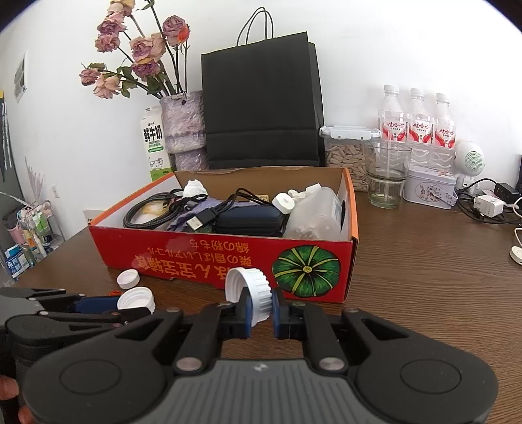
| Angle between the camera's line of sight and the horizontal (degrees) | 24 |
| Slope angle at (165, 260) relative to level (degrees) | 86 |
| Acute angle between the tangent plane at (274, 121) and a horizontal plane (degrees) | 89 |
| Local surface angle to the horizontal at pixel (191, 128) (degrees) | 87 |
